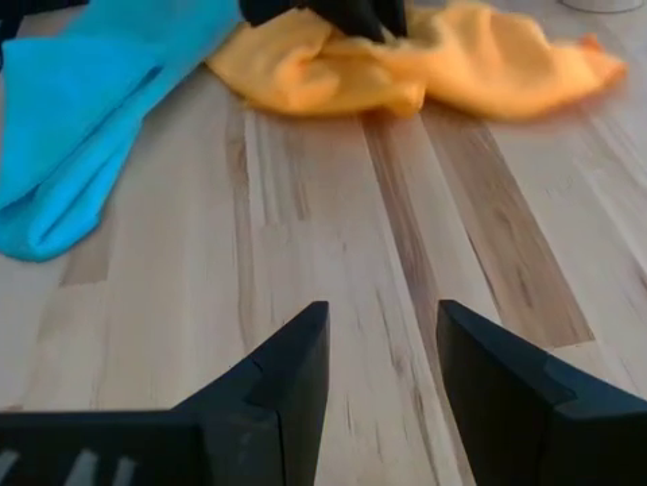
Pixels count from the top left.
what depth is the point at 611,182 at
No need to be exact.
27 cm
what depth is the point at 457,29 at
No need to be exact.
31 cm
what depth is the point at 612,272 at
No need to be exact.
24 cm
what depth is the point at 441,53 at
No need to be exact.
30 cm
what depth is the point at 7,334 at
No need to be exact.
26 cm
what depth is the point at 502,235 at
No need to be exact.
26 cm
